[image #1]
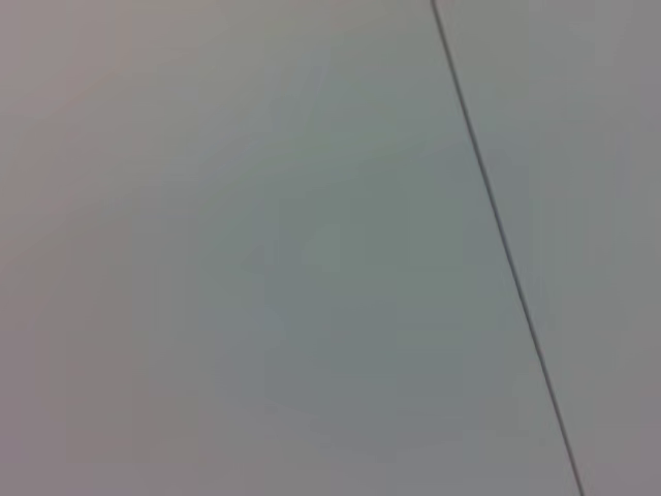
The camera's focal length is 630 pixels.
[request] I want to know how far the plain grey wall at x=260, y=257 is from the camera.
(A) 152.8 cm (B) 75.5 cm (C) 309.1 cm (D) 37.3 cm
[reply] D
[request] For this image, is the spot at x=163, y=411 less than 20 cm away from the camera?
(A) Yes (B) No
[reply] B
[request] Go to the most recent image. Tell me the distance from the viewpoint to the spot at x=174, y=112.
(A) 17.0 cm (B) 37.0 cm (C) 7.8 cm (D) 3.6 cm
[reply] B
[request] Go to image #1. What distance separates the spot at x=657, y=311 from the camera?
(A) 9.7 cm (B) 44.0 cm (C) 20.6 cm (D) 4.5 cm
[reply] B
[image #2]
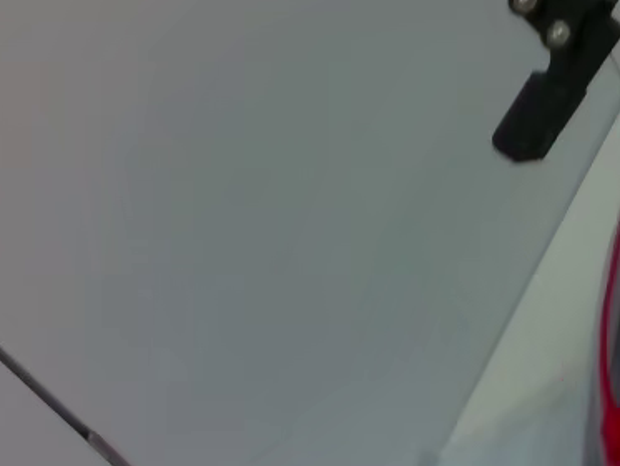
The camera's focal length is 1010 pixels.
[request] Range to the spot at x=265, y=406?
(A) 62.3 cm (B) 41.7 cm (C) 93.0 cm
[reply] B
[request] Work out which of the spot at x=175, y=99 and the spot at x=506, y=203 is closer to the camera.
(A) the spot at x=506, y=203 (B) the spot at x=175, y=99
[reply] B
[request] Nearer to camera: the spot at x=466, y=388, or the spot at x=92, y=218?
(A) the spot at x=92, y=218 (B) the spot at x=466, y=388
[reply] A
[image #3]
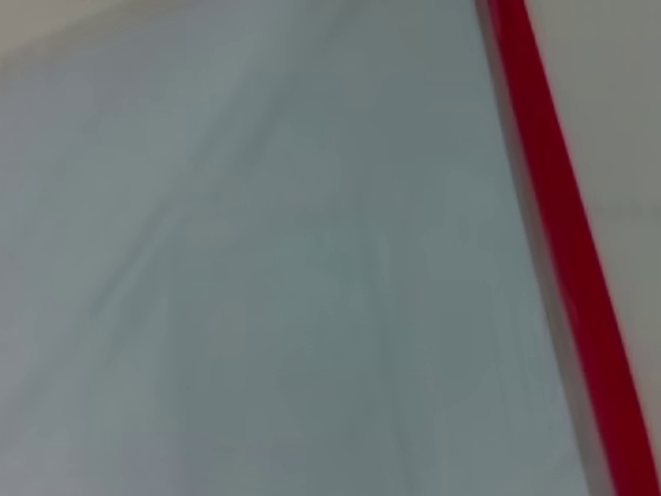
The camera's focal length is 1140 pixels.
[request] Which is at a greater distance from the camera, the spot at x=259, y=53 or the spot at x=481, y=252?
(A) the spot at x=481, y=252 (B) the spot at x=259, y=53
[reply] B
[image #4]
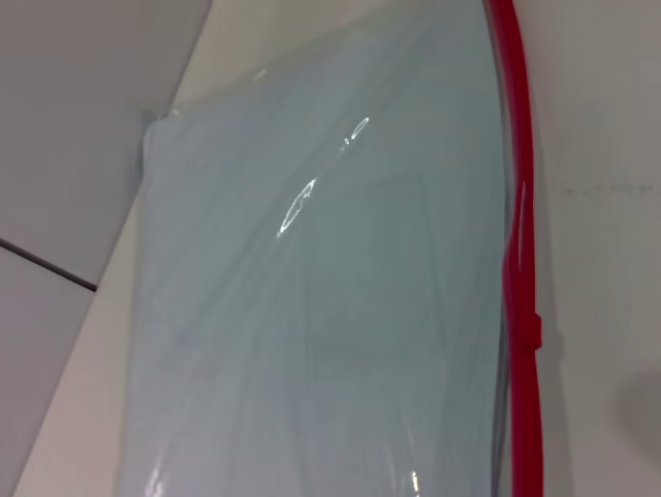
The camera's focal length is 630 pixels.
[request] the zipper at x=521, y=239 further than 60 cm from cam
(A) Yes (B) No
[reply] B
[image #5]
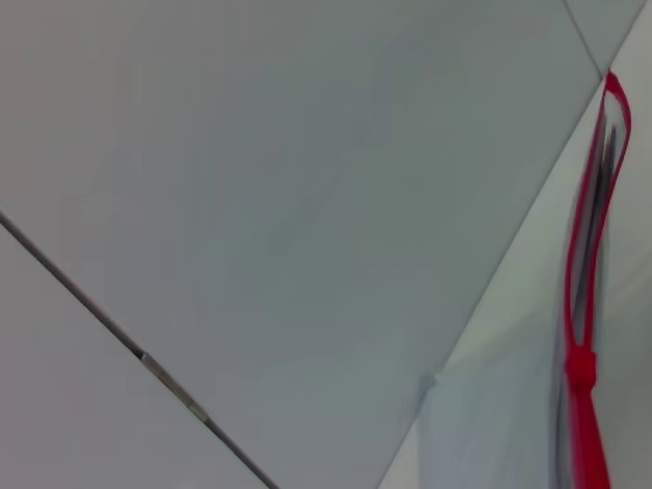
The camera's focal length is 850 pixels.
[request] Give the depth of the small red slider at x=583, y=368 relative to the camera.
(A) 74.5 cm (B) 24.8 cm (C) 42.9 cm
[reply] C
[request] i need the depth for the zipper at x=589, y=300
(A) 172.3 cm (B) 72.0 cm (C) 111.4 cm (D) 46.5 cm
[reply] D
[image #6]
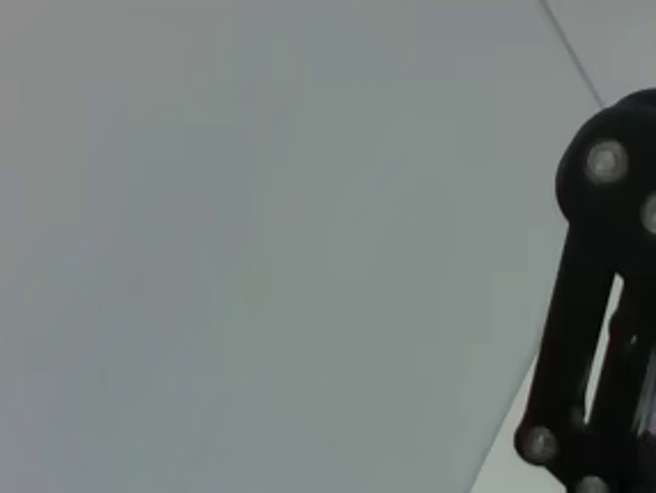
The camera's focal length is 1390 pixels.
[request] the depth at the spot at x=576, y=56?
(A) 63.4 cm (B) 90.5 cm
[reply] A
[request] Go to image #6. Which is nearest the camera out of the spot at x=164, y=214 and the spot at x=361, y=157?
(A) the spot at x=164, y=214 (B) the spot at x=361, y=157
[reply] A
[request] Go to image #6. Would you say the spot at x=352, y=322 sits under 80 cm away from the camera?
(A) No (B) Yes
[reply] B
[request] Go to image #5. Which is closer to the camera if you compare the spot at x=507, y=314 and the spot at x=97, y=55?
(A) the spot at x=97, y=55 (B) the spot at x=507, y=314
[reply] A
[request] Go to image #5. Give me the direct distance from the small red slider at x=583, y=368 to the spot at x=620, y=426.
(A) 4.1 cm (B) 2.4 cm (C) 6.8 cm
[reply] A
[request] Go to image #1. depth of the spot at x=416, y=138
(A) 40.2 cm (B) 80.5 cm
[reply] A
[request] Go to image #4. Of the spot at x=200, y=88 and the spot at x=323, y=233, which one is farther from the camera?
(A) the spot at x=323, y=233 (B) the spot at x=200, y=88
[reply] B
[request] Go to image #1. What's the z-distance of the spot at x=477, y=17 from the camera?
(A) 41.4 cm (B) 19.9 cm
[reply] A
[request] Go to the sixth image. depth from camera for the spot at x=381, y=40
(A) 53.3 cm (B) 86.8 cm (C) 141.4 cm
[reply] A
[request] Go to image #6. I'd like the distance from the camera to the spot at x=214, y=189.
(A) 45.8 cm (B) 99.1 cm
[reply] A
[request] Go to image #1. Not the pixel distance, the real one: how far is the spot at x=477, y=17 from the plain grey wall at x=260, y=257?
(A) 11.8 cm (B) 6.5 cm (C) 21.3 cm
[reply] C
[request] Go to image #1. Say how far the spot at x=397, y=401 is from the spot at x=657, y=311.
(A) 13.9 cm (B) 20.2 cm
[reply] B
